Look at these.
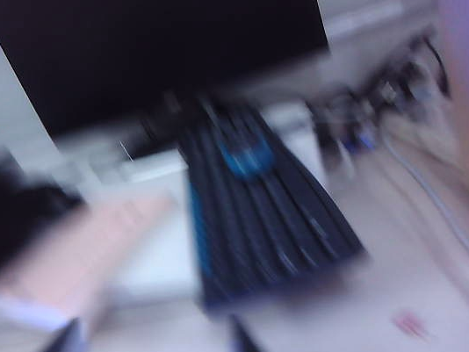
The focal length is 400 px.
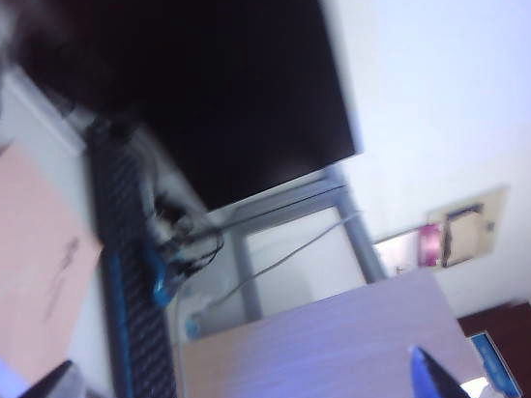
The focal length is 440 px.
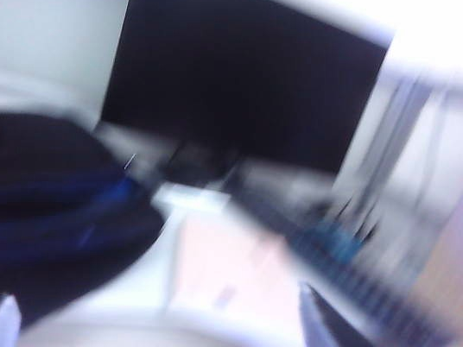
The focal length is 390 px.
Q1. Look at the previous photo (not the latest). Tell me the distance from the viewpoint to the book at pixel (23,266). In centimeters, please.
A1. 38.9

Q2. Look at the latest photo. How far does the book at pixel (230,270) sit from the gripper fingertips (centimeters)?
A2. 44.2

